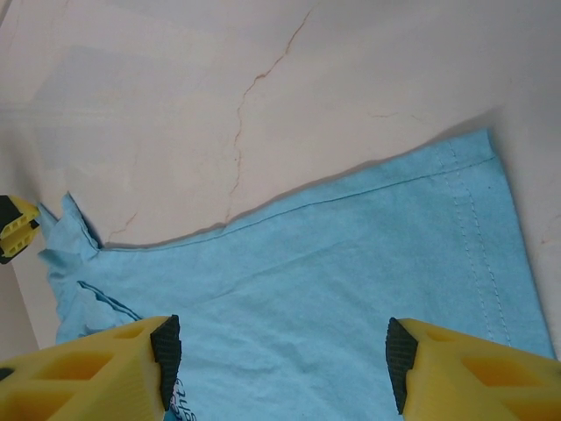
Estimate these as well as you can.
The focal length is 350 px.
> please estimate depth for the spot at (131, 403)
66mm
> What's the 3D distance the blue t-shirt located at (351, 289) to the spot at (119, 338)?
143mm
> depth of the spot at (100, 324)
424mm
